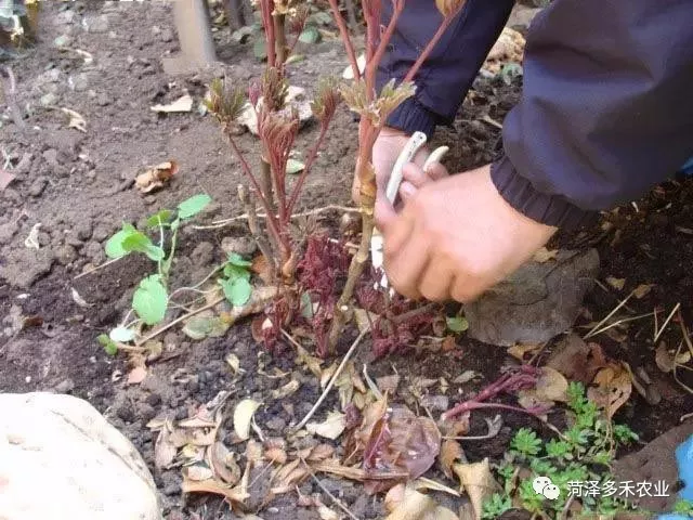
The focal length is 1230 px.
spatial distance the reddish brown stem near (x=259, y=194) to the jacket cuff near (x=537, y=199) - 17.0 cm
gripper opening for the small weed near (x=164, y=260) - 9.9 cm
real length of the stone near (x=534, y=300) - 10.3 cm
